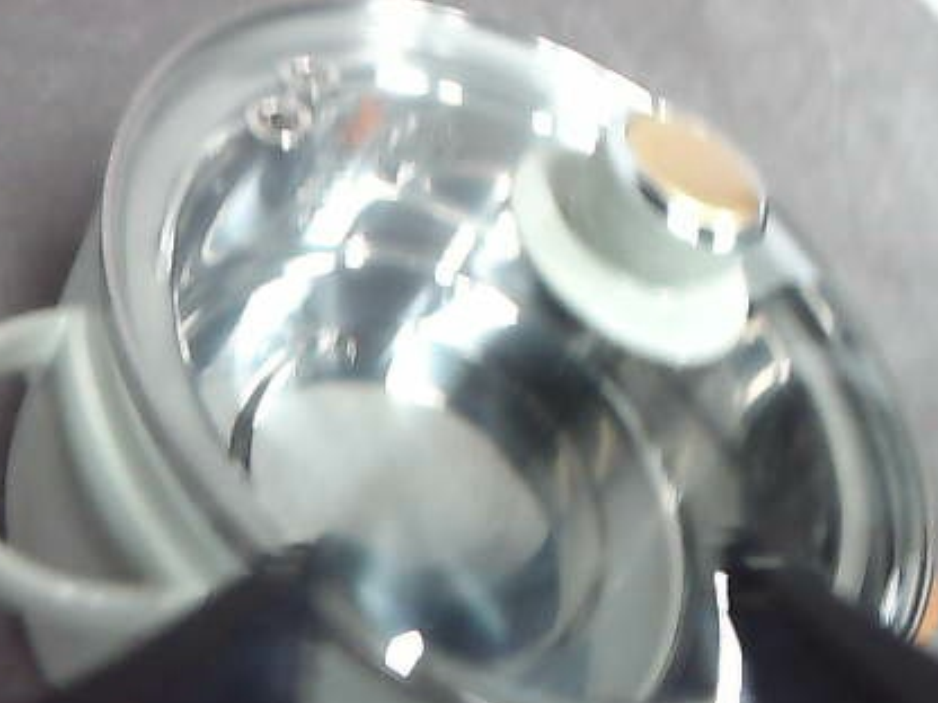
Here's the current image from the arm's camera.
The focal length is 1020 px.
<question>Left/right offset of the pot at (34, 496) with respect to the end effector? Answer in a sentence.</question>
<answer>The side-to-side move that centers the gripper on the pot at (34, 496) is 11.9 centimeters to the left.</answer>
<question>Tool tip moves 20 centimeters along its heading. Still short of the pot at (34, 496) afterwards? (yes/no)</question>
<answer>No</answer>
